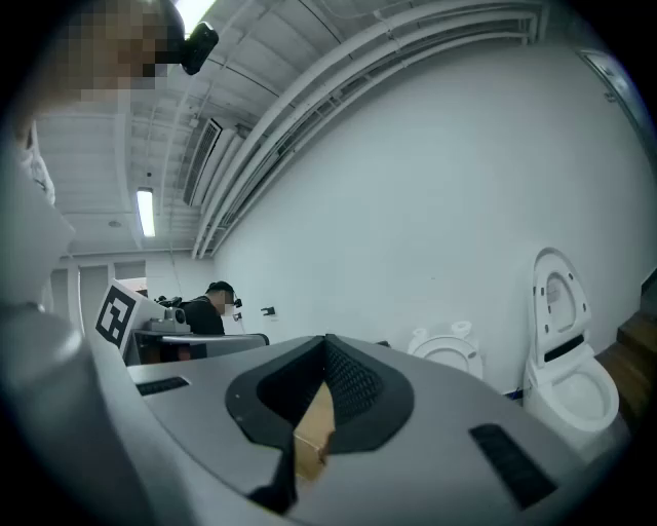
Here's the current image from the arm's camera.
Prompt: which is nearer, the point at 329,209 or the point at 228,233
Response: The point at 329,209.

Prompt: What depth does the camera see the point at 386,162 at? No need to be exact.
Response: About 96 cm.

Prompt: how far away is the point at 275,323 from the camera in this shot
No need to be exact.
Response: About 178 cm.

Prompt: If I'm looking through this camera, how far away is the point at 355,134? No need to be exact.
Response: About 108 cm.

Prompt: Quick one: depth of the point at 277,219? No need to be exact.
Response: About 168 cm.

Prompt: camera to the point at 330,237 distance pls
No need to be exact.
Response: About 127 cm.

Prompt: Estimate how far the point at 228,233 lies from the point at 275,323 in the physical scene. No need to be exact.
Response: About 192 cm.

